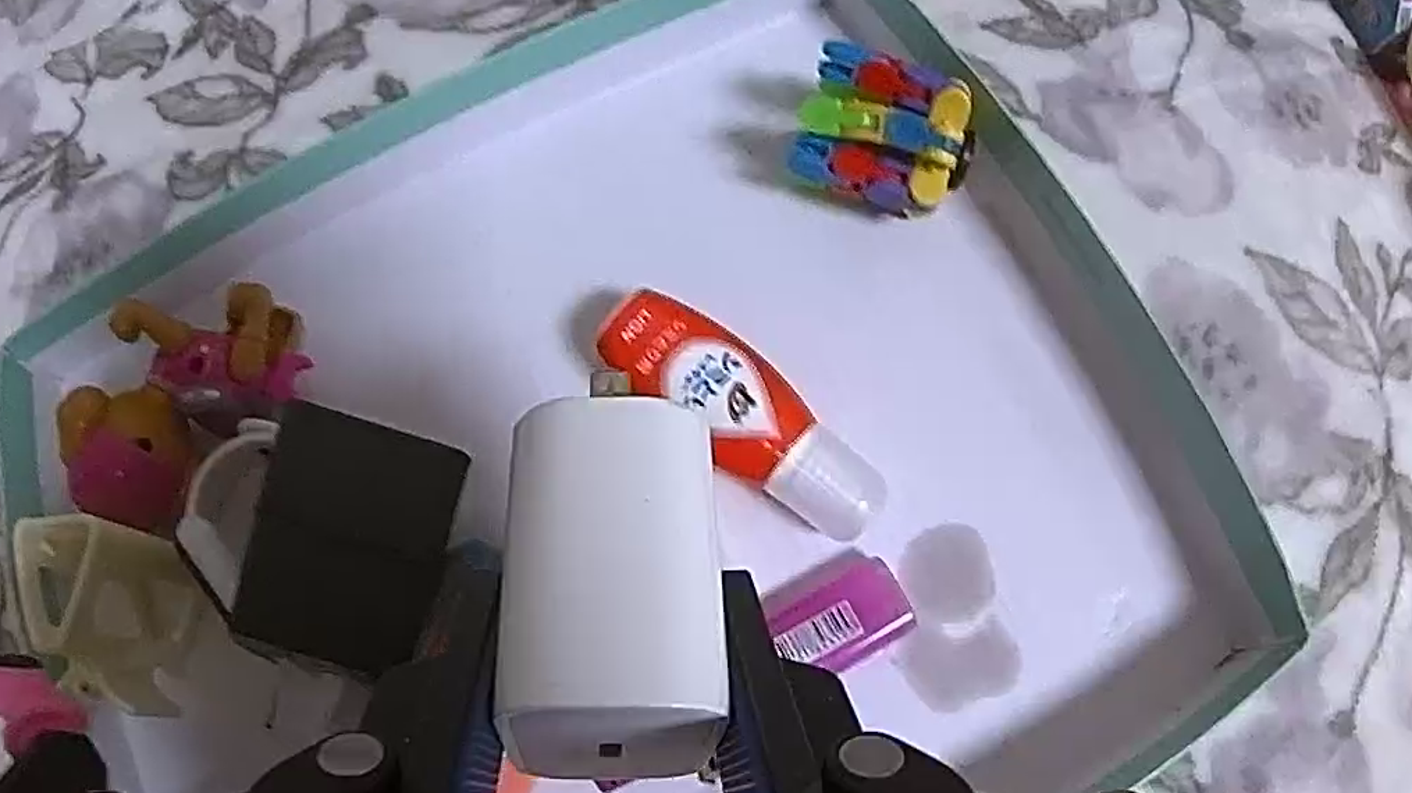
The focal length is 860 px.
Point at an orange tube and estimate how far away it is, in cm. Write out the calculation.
Position in the image: (671, 351)
Endpoints: (623, 303), (865, 525)
Size in pixels = sqrt((865 - 623)**2 + (525 - 303)**2) = 328 px
Actual size ~ 7.4 cm
Distance from the camera = focal length * actual size / size in pixels = 860 * 7.4 / 328 = 19.4 cm
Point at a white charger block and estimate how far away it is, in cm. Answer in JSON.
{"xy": [610, 608], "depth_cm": 9.5}
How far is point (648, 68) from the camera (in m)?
0.244
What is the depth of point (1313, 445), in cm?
17.3
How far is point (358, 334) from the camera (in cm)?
23.1
